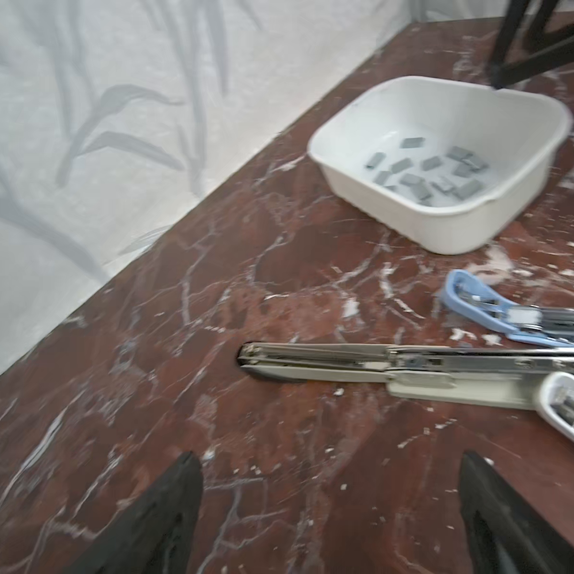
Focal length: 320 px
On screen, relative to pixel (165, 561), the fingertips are higher.
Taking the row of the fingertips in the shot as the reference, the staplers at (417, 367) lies above it.
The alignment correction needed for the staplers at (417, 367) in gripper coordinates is 7 centimeters to the right and 6 centimeters down.
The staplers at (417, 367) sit 15 centimeters from the gripper's fingertips.
